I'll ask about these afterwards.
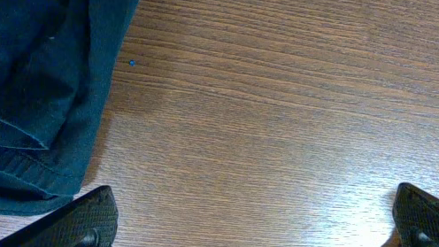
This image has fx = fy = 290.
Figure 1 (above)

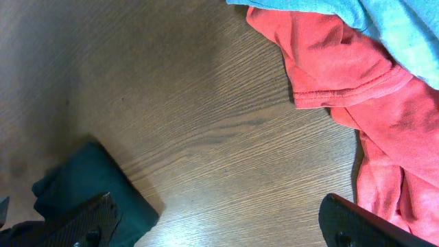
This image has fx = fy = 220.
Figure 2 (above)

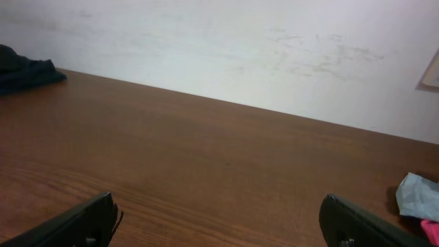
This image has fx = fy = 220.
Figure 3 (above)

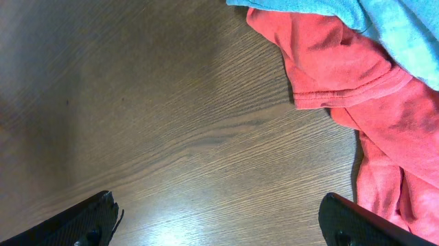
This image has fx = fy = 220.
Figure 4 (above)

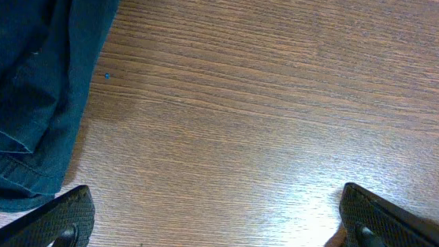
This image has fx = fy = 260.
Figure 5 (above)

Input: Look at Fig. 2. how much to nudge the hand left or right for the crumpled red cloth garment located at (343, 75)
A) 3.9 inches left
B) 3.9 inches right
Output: B
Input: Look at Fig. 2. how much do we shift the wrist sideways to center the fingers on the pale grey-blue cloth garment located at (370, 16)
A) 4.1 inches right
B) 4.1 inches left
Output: A
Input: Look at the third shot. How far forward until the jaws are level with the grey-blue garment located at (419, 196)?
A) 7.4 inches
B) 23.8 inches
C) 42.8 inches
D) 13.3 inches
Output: A
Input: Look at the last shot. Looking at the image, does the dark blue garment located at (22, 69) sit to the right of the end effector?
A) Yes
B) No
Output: B
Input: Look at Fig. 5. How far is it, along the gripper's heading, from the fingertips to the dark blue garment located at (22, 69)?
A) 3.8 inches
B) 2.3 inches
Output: B
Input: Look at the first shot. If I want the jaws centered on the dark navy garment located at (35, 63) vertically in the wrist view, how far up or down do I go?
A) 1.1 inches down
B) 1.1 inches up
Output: B
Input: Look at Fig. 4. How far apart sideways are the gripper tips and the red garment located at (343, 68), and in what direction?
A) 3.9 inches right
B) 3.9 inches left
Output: A
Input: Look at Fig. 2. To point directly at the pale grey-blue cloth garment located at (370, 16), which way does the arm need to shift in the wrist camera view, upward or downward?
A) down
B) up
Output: B
